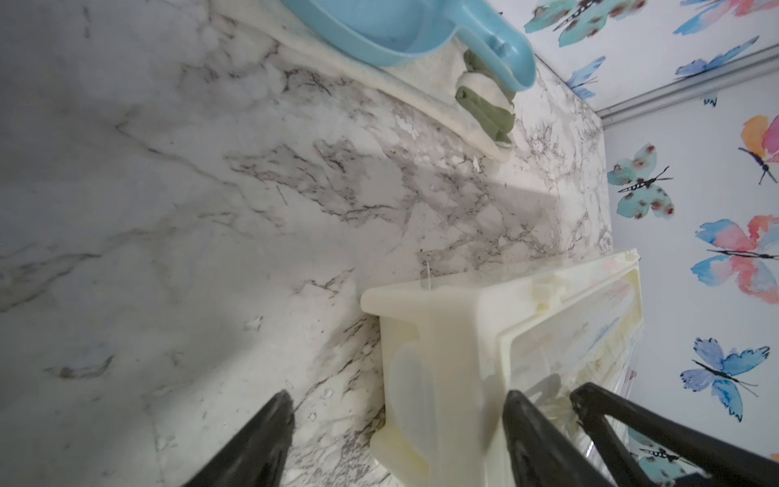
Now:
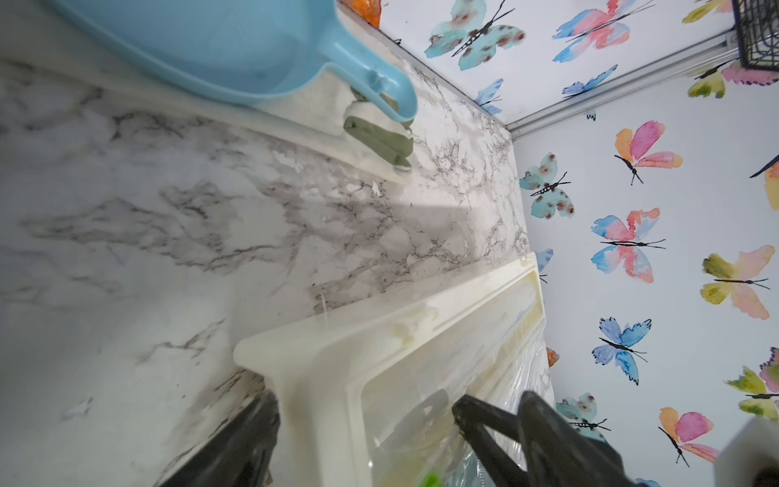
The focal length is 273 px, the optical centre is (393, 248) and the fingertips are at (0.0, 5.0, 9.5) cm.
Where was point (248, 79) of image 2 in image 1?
[388, 40]
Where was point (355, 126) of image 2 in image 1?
[466, 96]
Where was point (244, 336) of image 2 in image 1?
[369, 286]
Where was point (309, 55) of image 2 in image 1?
[435, 19]
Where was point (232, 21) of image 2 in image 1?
out of view
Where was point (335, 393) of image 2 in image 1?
[491, 341]
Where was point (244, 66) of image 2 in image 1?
[381, 30]
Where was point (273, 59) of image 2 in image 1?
[408, 22]
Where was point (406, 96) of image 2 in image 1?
[523, 64]
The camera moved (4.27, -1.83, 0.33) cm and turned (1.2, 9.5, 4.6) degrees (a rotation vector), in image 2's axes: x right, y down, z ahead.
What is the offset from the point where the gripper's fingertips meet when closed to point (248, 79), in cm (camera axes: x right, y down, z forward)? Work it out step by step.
Same point in image 1: (388, 40)
Lens distortion: small
Corrected for the turn = (388, 40) rotated by (-1.2, -9.5, -4.6) degrees = (326, 47)
Disparity in x = 326 - 248 = 78 px
Pixels from centre = 326 - 393 = -67 px
Depth = (focal length * move right - pixels from centre * move ahead) / disparity = (273 * 4.27 - (-67) * 0.33) / 78 = (1165.71 - (-22.11)) / 78 = 1187.82 / 78 = 15.2 cm
Right of the camera ≈ -8.0 cm
Down from the camera ≈ -8.8 cm
From the fingertips = (right, down, depth) - fingertips = (-8.0, -8.8, 15.2) - (0.0, 5.0, 9.5) = (-8.0, -13.8, 5.7) cm
Between the fingers? no
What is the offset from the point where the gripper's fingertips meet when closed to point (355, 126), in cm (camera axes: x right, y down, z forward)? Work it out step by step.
Same point in image 1: (466, 96)
Lens distortion: small
Corrected for the turn = (466, 96) rotated by (-1.2, -9.5, -4.6) degrees = (407, 104)
Disparity in x = 407 - 355 = 52 px
Pixels from centre = 407 - 393 = 14 px
Depth = (focal length * move right - pixels from centre * move ahead) / disparity = (273 * 4.27 - 14 * 0.33) / 52 = (1165.71 - 4.62) / 52 = 1161.09 / 52 = 22.3 cm
Right of the camera ≈ -3.1 cm
Down from the camera ≈ -9.3 cm
From the fingertips = (right, down, depth) - fingertips = (-3.1, -9.3, 22.3) - (0.0, 5.0, 9.5) = (-3.1, -14.3, 12.8) cm
Between the fingers? no
